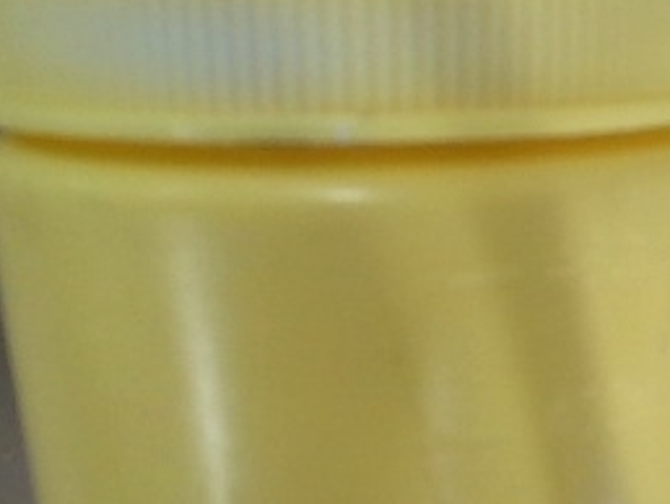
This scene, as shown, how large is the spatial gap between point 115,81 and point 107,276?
0.039 ft

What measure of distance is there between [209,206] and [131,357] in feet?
0.04

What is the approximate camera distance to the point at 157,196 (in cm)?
6.3

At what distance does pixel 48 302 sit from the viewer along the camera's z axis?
0.07 m

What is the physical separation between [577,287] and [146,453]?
3.1 cm

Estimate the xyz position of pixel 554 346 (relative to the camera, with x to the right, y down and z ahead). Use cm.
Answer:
(1.4, 0.6, 6.4)

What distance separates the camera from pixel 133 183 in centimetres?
6.4

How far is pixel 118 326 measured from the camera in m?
0.07

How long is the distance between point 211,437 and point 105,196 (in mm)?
16

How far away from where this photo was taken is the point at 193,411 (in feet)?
0.22

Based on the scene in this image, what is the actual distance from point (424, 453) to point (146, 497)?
0.02 m

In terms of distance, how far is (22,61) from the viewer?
0.07 m

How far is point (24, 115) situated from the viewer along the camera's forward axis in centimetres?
7.0

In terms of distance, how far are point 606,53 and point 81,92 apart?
33 millimetres

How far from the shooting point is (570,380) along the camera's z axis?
0.07 m

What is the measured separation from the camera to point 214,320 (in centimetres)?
6.4

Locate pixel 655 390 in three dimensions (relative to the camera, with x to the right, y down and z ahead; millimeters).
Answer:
(24, 10, 72)

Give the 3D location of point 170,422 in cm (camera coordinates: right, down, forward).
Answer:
(-1.1, 1.1, 6.7)
